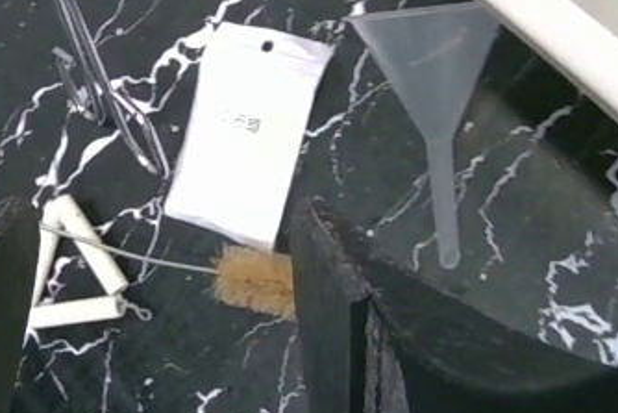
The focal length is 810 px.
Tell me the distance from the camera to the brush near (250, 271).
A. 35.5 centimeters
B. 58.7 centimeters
A.
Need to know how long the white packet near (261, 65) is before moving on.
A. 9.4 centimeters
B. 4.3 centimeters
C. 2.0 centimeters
A.
